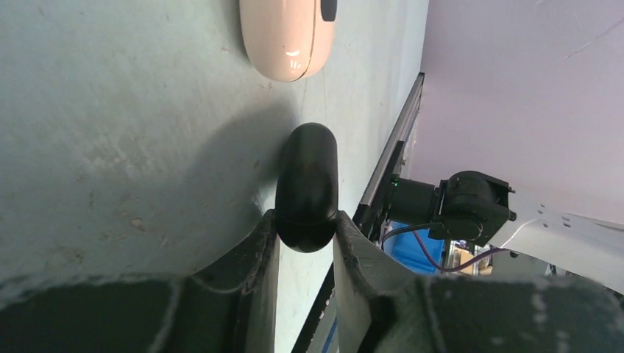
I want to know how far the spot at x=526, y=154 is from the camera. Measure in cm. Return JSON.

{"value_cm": 64.6}

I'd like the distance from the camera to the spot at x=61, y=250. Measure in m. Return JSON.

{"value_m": 0.068}

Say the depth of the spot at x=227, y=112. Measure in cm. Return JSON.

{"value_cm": 11.0}

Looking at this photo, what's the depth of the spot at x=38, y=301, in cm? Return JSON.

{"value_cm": 3.2}

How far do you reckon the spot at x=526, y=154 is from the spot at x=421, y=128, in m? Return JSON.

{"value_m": 0.216}

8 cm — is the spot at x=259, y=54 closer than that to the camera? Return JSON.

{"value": false}

